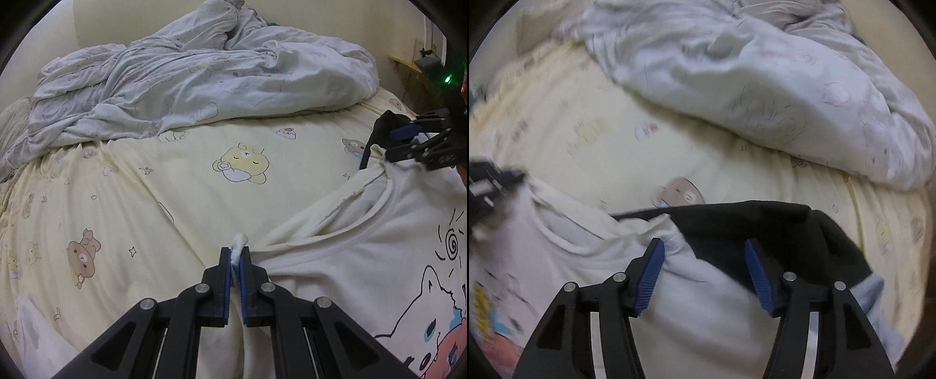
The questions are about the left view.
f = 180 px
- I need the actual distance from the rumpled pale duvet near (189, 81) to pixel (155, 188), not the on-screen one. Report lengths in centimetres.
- Close to 20.3 centimetres.
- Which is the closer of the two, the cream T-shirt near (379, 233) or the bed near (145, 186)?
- The cream T-shirt is nearer.
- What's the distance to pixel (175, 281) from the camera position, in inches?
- It's roughly 5.0 inches from the lens.
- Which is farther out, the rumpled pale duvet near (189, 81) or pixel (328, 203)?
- Farther: the rumpled pale duvet near (189, 81)
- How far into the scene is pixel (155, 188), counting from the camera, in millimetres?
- I'd say 191 millimetres.
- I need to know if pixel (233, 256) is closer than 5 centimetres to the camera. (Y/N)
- N.
